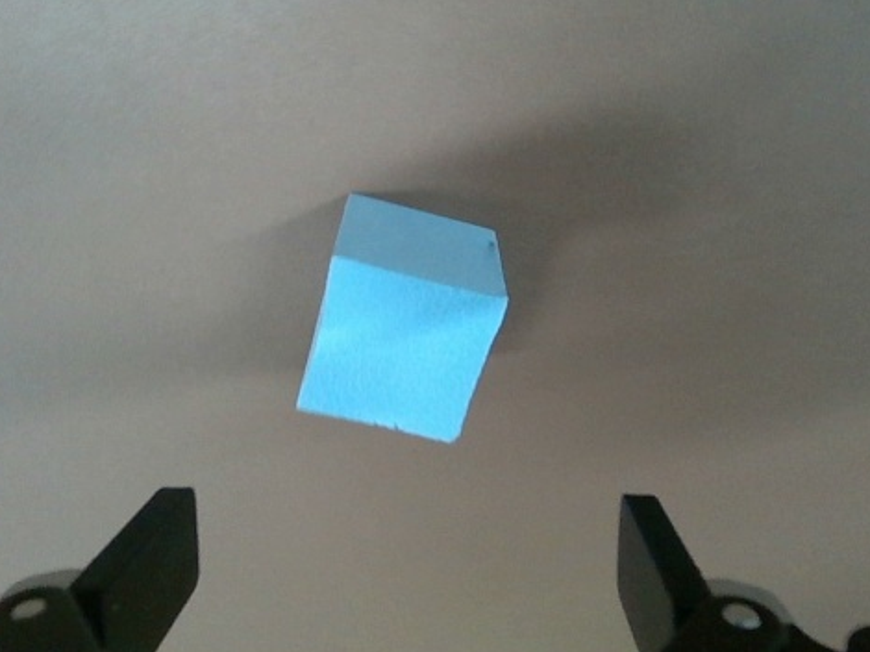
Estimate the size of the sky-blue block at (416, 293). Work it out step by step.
Real span ≈ 8.0 cm
Opposite edges: (383, 425), (436, 215)
Span in the image = √((436 − 383)² + (425 − 215)²) = 217 px
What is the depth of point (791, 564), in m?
0.362
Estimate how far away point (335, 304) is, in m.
0.229
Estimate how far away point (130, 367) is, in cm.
30.1
